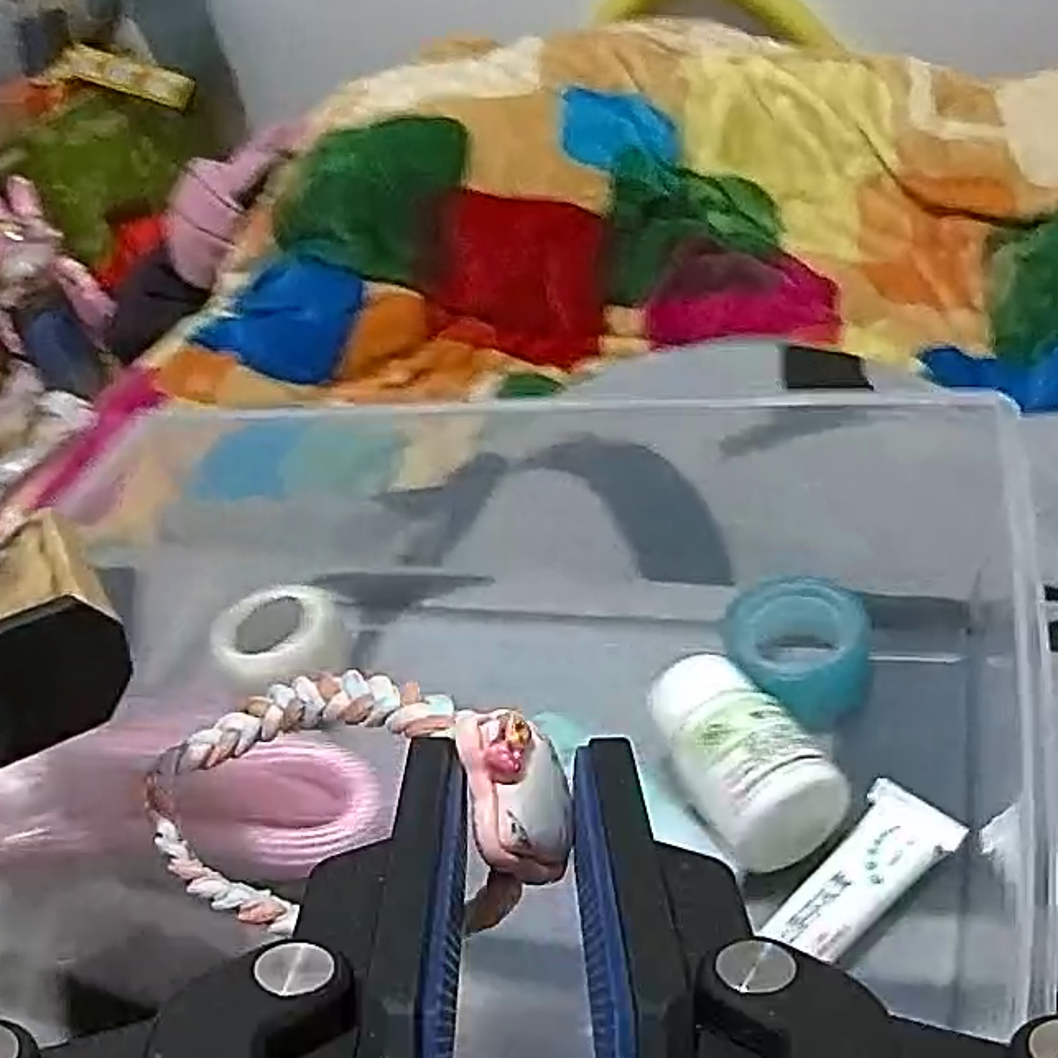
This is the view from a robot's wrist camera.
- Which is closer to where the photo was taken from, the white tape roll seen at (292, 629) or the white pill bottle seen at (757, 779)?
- the white pill bottle
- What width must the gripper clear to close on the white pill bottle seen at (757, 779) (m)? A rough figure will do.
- around 0.03 metres
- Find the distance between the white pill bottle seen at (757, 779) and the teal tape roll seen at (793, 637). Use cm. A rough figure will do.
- around 6 centimetres
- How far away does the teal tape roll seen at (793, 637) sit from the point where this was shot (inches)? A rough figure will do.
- around 10 inches
